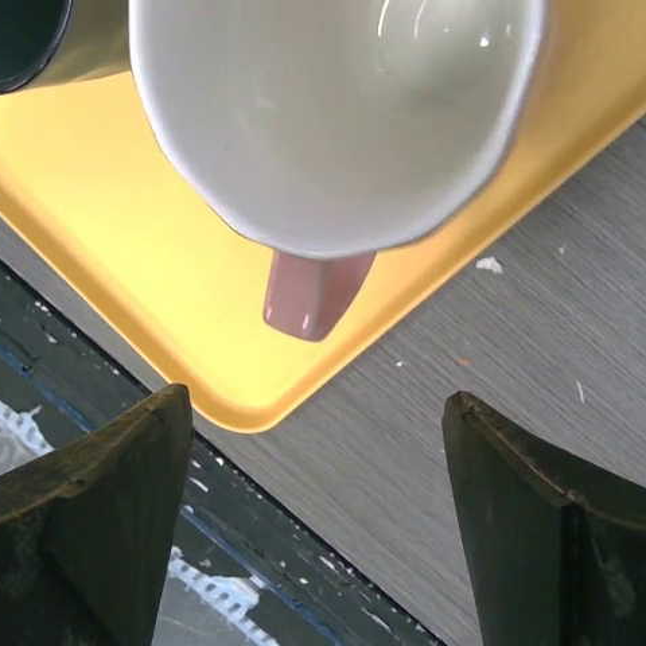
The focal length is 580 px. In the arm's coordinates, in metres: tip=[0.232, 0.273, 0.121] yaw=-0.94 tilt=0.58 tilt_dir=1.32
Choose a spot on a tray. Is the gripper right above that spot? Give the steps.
Tray: pixel (72, 174)
Spot straight below the gripper: (419, 272)
Error right in the image ~ -0.179 m
Error up in the image ~ 0.027 m
Image right, in the arm's axes = (cos(yaw), sin(yaw)) = (cos(-0.94), sin(-0.94)) = (0.590, -0.808)
Image up, in the arm's axes = (-sin(yaw), cos(yaw)) = (0.808, 0.590)
Move = error right * image right + error up * image up = -0.179 * (0.590, -0.808) + 0.027 * (0.808, 0.590) = (-0.084, 0.161) m
Target = tip + move = (0.232, 0.273) + (-0.084, 0.161) = (0.148, 0.434) m
Distance to move = sqrt((-0.084)**2 + 0.161**2) = 0.182 m
Lined up (within 0.02 m)? 0.182 >= 0.02, so no
